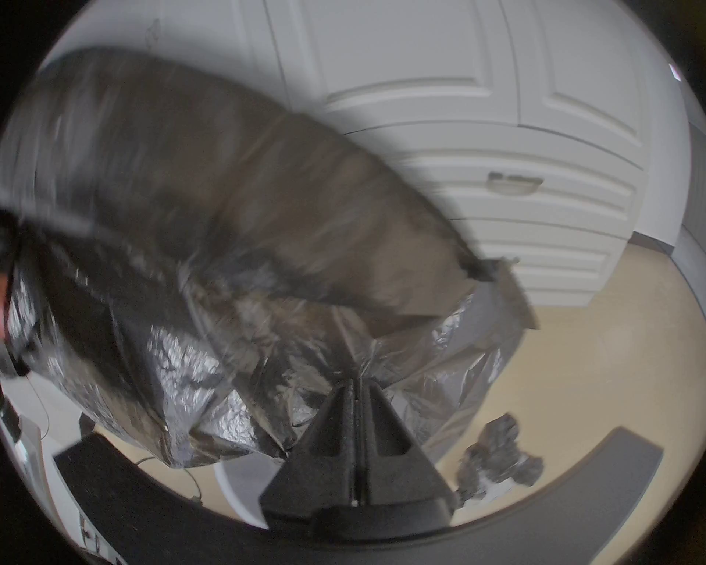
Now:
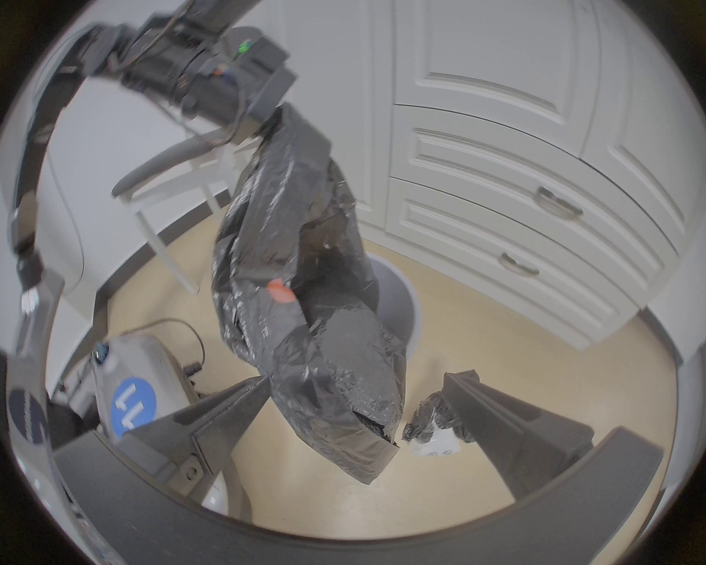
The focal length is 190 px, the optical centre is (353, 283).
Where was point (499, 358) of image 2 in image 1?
[516, 362]
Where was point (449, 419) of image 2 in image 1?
[500, 471]
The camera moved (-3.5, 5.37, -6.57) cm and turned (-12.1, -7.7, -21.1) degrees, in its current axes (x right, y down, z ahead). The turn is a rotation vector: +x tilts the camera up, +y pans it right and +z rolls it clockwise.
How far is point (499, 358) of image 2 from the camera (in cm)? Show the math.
Same point in image 1: (516, 362)
Lens distortion: too large to triangulate
Estimated depth ≈ 40.4 cm
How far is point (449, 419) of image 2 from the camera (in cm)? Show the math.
Same point in image 1: (500, 471)
Lens distortion: too large to triangulate
Estimated depth ≈ 23.3 cm
